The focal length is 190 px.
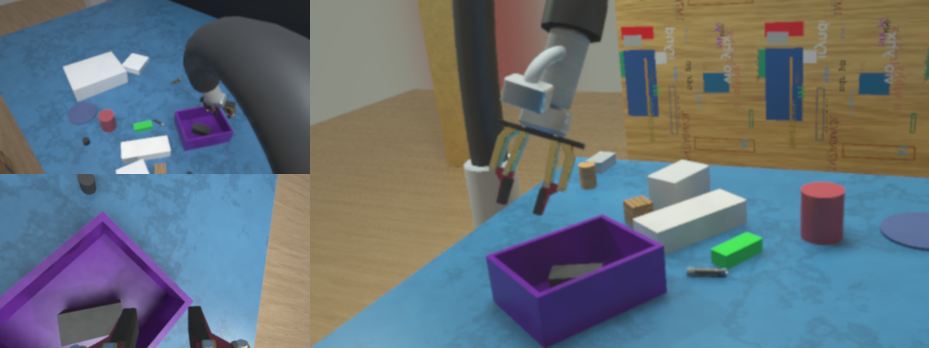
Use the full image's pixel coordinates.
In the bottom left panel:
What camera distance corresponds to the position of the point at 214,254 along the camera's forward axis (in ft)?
0.82

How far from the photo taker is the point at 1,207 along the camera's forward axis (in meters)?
0.20

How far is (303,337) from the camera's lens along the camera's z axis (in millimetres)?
1441

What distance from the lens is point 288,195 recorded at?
4.887ft

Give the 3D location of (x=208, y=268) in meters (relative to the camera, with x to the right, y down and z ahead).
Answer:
(0.074, 0.010, 0.247)

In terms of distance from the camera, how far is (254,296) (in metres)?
0.26

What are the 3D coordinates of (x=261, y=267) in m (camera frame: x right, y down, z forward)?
(0.163, 0.009, 0.267)

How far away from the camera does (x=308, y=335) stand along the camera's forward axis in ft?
4.77

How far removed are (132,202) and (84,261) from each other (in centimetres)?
8.8

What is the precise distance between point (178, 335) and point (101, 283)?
0.376ft

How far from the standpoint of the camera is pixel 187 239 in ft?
0.79

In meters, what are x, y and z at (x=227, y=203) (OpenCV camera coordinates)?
(0.106, -0.084, 0.259)

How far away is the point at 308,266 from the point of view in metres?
1.50

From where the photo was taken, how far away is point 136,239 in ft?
0.74

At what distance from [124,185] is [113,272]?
0.344ft
